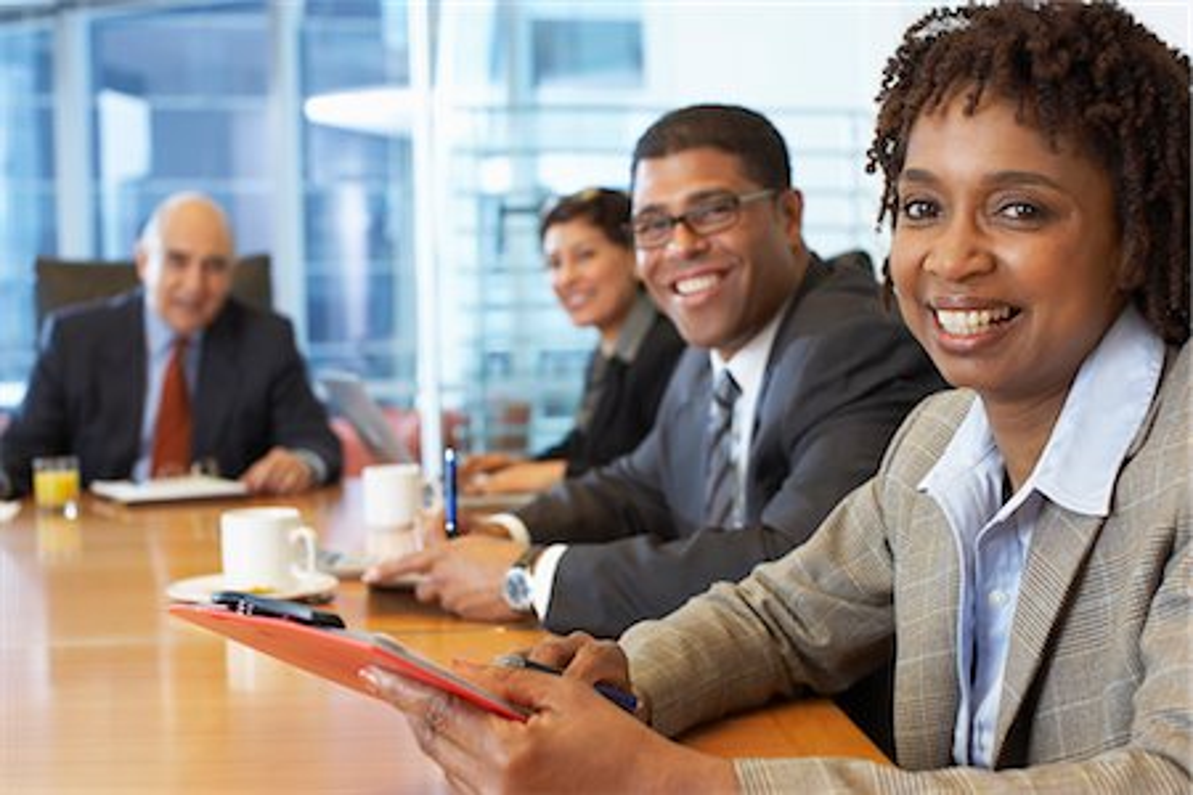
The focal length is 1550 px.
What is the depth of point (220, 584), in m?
1.935
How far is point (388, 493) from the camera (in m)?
2.383
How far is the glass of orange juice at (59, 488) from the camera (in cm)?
286.1
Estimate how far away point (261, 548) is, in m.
1.917
